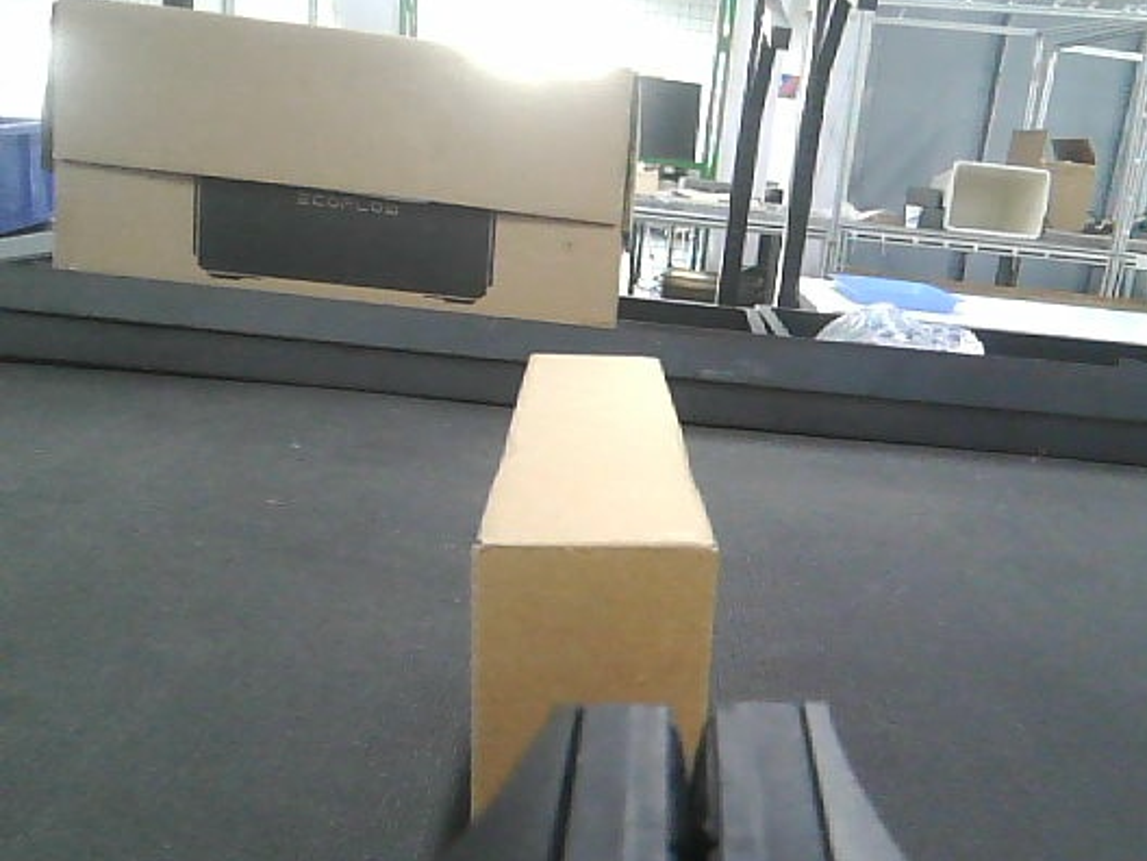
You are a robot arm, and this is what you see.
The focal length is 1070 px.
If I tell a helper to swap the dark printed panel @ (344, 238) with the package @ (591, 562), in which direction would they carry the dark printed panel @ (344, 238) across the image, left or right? right
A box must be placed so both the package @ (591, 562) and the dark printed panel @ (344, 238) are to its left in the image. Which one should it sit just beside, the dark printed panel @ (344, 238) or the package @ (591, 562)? the package
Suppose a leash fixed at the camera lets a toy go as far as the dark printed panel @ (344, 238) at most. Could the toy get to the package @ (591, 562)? yes
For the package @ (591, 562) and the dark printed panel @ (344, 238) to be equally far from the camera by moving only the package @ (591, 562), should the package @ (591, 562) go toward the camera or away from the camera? away from the camera
